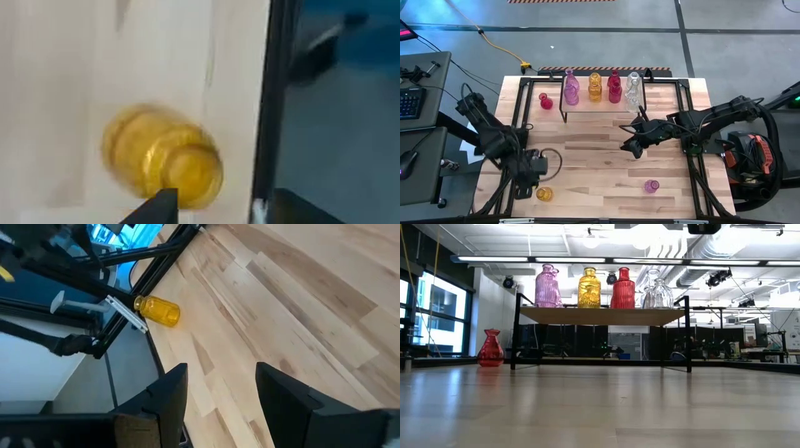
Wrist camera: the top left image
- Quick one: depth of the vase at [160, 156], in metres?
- ~0.246 m
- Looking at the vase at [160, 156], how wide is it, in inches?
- ~2.1 in
